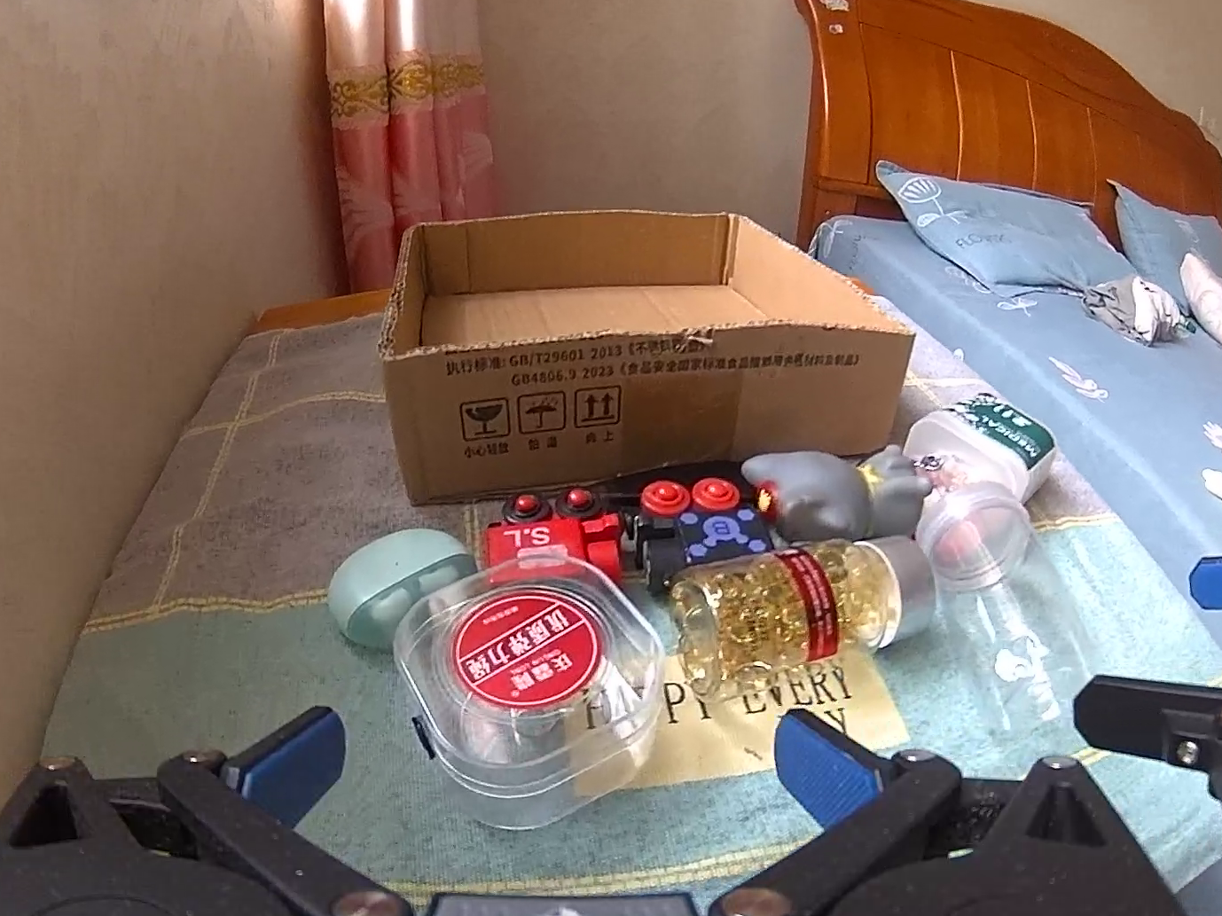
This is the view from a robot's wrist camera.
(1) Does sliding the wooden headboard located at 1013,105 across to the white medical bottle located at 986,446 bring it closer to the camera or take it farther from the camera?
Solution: closer
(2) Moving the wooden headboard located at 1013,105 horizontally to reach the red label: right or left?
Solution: left
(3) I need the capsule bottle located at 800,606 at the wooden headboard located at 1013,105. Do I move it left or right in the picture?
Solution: right
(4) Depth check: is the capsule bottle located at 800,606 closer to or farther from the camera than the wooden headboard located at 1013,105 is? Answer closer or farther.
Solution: closer
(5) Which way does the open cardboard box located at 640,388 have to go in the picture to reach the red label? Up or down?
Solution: down
